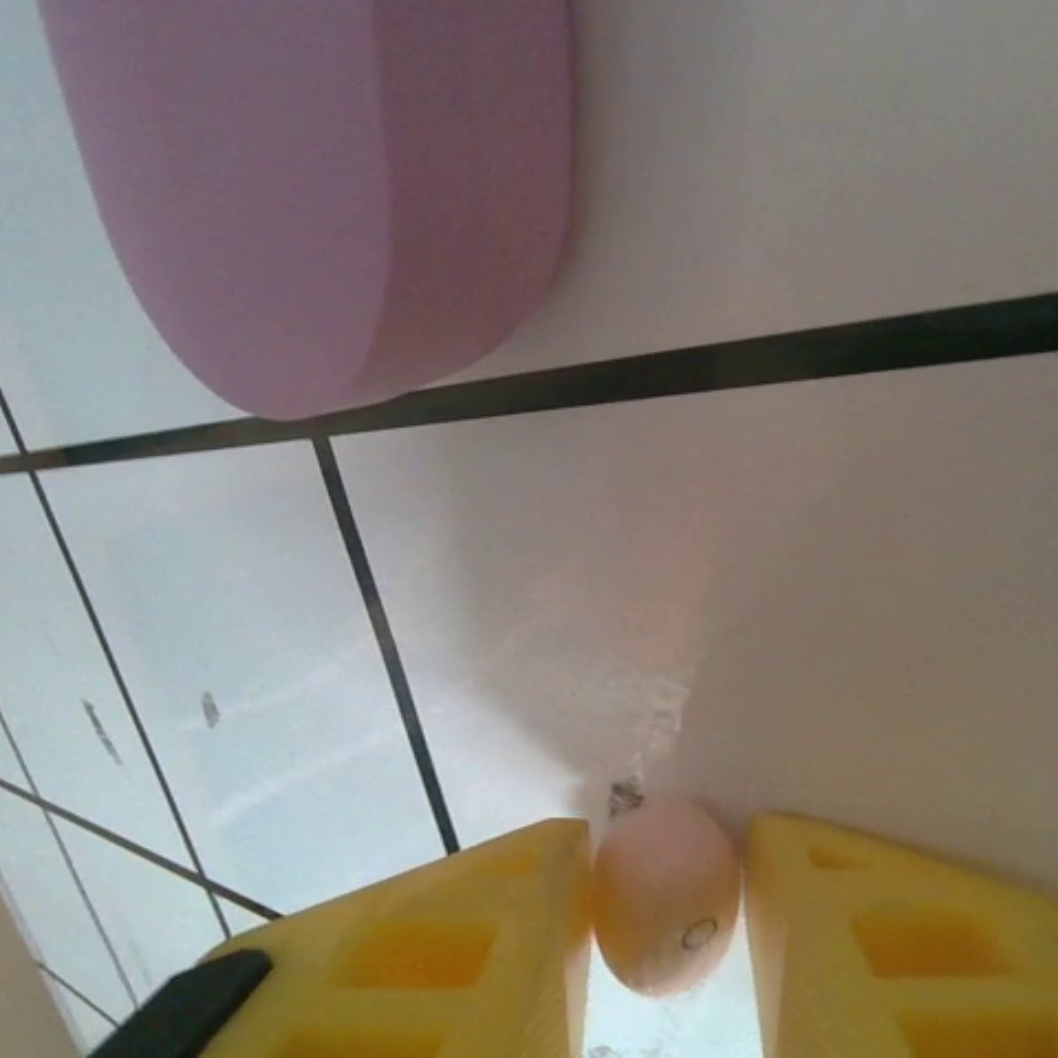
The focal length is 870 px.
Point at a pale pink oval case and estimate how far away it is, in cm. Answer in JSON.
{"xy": [329, 177], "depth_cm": 6.0}
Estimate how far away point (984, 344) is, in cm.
6.1
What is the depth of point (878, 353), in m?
0.07
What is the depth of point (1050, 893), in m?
0.07
